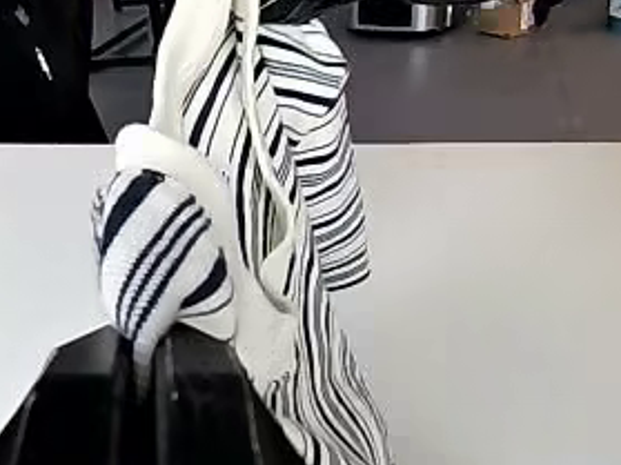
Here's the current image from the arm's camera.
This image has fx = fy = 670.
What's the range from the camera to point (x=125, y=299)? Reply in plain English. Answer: It's 8.0 cm away.
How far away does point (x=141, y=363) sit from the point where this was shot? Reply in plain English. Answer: Estimated at 7.8 cm.
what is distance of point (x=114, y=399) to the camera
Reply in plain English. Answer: About 6.7 cm from the camera.
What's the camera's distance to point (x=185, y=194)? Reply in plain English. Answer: Somewhere near 8.8 cm.
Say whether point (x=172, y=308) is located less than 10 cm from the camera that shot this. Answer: yep
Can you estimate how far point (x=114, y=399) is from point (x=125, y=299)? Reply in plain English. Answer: Estimated: 1.6 cm.
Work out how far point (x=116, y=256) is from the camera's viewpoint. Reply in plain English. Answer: Around 8.2 cm.
